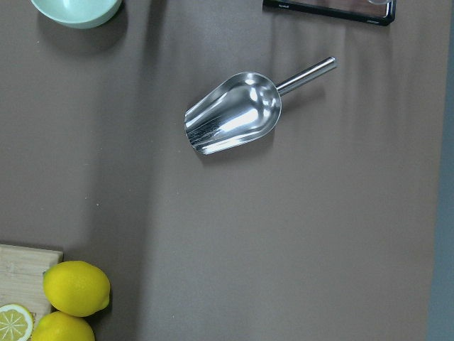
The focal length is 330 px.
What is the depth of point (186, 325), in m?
0.48
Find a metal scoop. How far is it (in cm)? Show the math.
Pixel: (240, 110)
Edge pixels: (243, 72), (277, 122)
Size in the image = √((277 - 243)² + (122 - 72)²) = 60 px
True size ≈ 8.6 cm
Distance from the camera = focal length · true size / size in the image = 330 · 8.6 / 60 = 47.3 cm
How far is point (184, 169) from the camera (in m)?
0.50
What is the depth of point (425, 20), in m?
0.54
